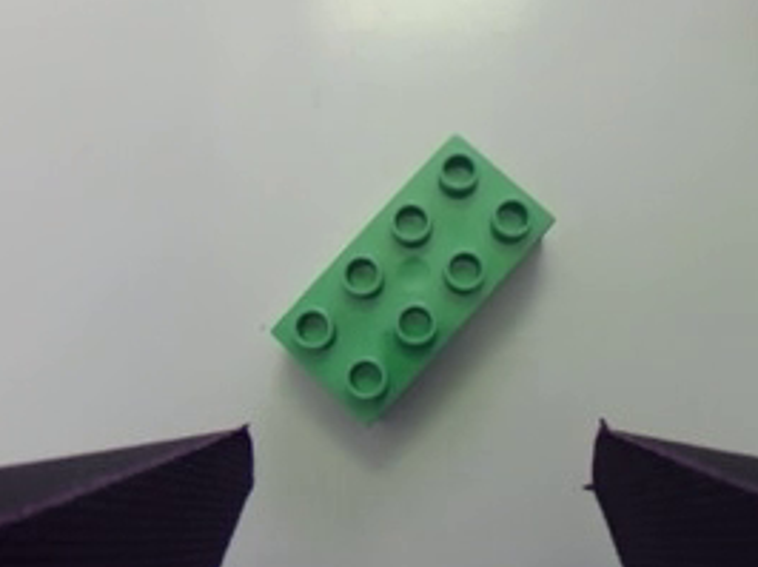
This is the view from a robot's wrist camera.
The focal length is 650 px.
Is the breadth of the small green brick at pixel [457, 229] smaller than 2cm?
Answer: No
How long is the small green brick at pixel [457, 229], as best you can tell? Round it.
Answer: 6cm
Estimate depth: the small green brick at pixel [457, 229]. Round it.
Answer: 14cm
